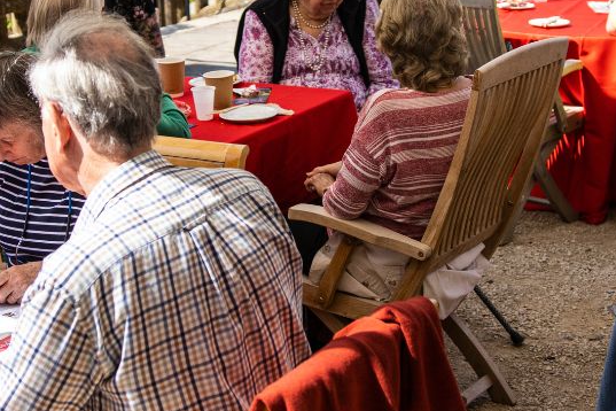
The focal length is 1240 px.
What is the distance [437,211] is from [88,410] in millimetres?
1553

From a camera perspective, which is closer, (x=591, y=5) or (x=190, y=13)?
(x=591, y=5)

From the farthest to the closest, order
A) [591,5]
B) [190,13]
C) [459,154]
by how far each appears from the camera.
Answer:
1. [190,13]
2. [591,5]
3. [459,154]

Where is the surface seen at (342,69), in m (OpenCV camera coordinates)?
(0.13, -0.51, 4.67)

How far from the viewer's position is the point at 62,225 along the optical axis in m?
2.90

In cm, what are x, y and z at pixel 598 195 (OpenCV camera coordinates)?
(122, -4, 523)

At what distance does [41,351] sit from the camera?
5.89 feet

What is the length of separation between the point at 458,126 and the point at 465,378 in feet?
3.04

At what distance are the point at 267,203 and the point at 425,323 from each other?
12.7 inches

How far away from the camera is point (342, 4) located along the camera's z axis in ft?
15.3

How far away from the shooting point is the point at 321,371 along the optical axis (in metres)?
1.82

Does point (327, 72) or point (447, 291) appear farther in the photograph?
point (327, 72)

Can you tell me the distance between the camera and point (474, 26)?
16.4 feet

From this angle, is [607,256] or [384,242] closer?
[384,242]

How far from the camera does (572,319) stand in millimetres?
4301

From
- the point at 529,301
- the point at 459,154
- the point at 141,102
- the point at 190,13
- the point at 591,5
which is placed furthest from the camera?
the point at 190,13

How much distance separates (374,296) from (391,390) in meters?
1.53

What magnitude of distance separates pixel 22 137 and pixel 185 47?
641cm

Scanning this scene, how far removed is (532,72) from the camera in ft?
11.2

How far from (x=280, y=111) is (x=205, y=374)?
2.24 metres

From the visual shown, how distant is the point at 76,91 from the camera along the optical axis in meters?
1.96

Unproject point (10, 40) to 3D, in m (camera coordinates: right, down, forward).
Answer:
(-1.81, -1.00, 7.49)

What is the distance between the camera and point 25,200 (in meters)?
2.94
